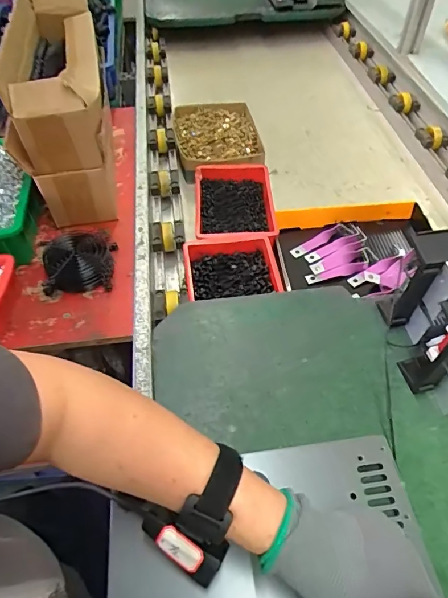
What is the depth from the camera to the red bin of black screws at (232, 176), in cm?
74.7
